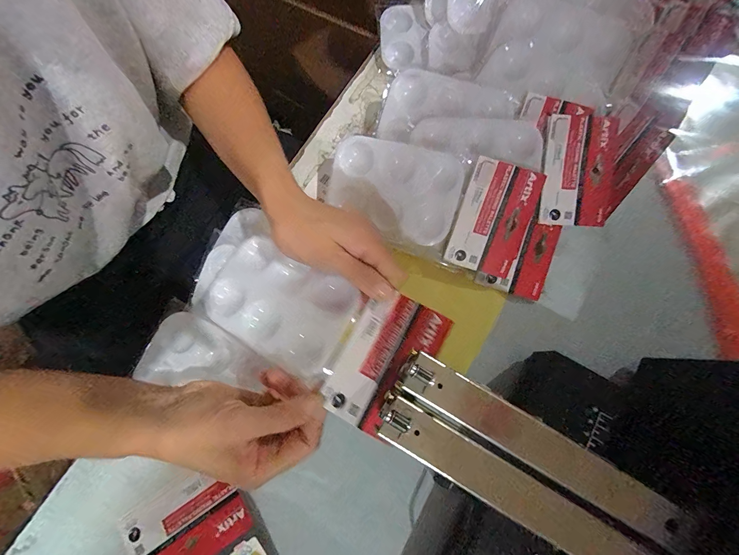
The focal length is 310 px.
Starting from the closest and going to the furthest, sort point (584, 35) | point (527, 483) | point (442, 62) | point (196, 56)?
point (527, 483) → point (196, 56) → point (584, 35) → point (442, 62)

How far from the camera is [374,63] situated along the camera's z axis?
0.371 m

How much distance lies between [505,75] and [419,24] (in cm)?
12.9

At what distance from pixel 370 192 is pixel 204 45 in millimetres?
179

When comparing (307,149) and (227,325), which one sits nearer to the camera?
(227,325)

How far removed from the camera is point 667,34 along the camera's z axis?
0.950 feet

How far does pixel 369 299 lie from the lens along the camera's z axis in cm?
24.1

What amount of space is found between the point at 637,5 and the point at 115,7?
0.432 m

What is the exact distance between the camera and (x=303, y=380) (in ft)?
0.752

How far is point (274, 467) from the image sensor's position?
0.213 m

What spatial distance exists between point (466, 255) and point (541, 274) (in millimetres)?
80

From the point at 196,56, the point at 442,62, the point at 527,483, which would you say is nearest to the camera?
the point at 527,483

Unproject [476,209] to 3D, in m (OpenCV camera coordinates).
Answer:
(0.100, -0.064, 0.293)

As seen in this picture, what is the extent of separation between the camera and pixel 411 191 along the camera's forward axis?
30.2cm

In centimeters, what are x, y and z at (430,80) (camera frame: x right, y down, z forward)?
(6.0, -19.5, 31.1)

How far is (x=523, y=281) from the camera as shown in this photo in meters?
0.310

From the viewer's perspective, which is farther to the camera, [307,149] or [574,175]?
[307,149]

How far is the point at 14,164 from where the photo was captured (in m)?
0.176

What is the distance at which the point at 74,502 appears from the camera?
277mm

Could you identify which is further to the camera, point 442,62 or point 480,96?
point 442,62

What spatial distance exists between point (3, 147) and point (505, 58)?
392mm

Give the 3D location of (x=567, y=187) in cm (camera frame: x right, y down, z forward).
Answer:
(19.0, -8.6, 30.1)

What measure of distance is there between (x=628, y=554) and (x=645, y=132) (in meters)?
0.333
